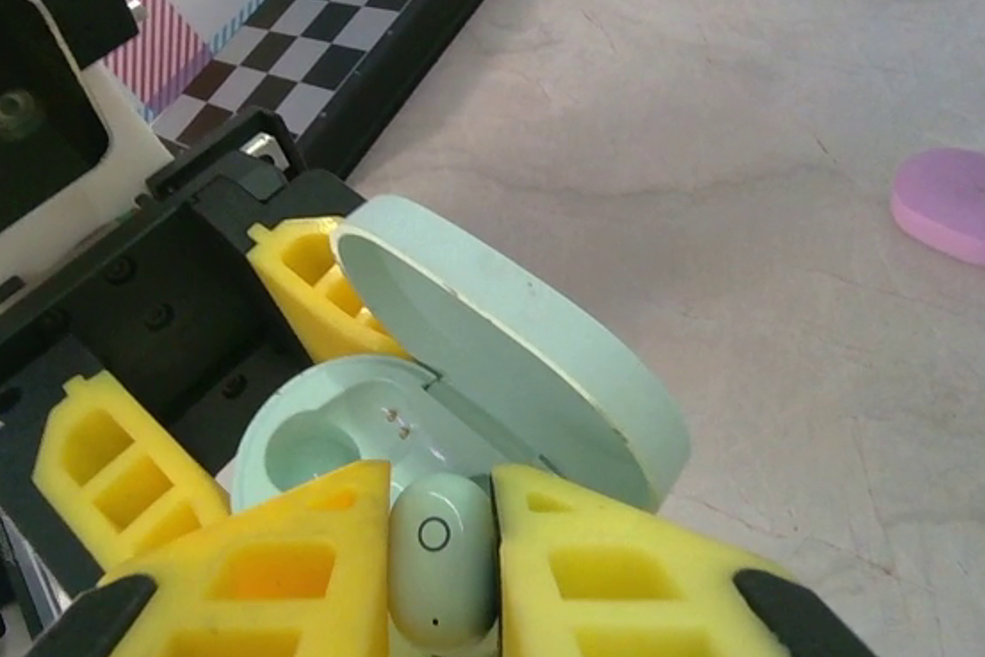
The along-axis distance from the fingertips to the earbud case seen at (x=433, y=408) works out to 2 centimeters.
